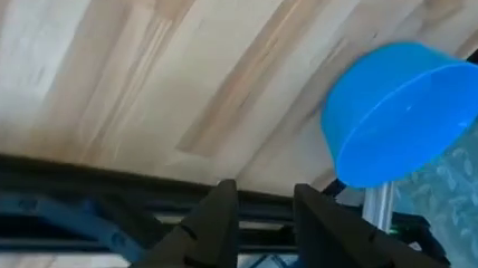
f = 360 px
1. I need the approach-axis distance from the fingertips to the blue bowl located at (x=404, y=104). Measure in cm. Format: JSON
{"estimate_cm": 17.9}
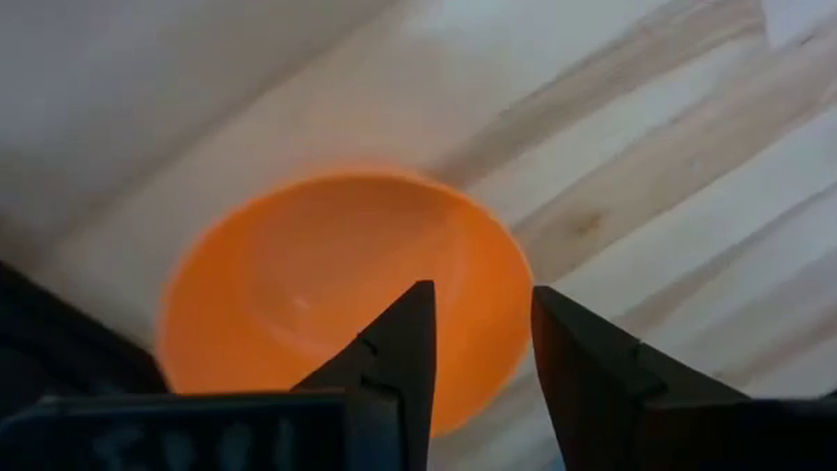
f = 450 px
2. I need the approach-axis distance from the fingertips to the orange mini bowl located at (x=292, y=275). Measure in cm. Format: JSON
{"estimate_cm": 7.5}
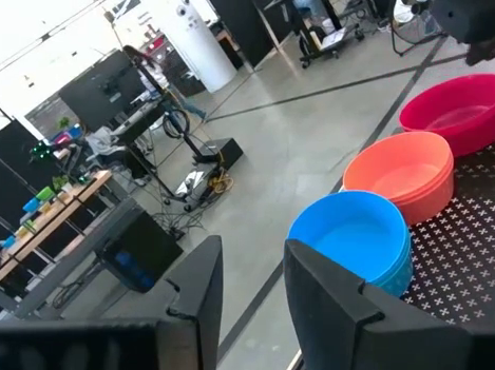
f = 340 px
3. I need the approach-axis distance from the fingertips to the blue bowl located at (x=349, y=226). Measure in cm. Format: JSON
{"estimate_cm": 26.5}
